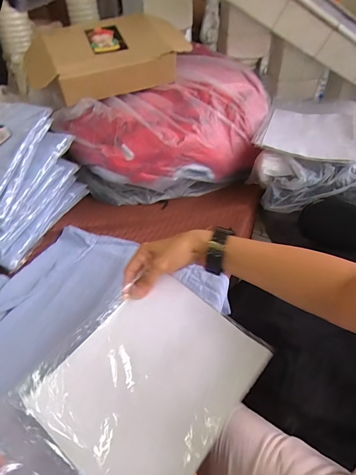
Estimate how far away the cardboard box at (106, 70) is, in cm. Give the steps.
Endpoints: (25, 74), (191, 44)
True span ≈ 40.8 cm
Span in the image = √((191 − 25)² + (74 − 44)²) = 169 px
Focal length ≈ 310 px
Depth = focal length × true span ÷ span in the image = 310 × 40.8 ÷ 169 = 74.8 cm
